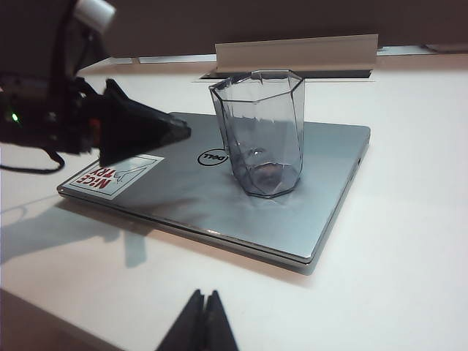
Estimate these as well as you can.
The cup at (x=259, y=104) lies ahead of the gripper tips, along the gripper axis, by 8 in.
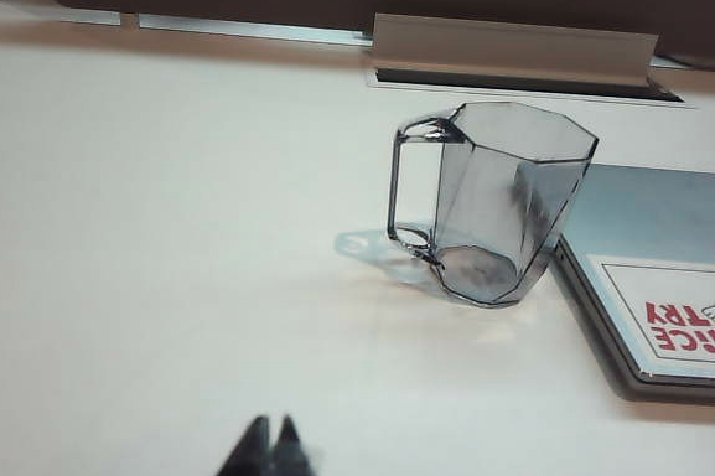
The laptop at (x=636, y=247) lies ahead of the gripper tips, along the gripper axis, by 10 in.
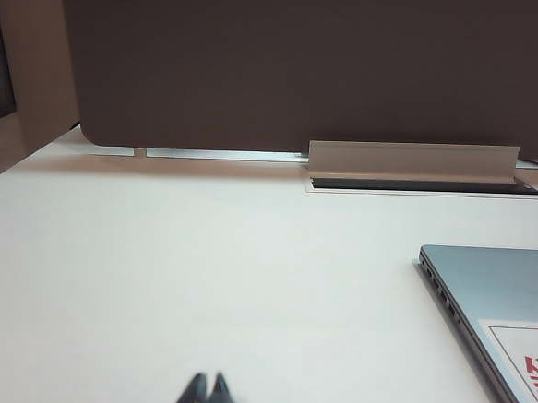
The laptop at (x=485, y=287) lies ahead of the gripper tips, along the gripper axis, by 10 in.
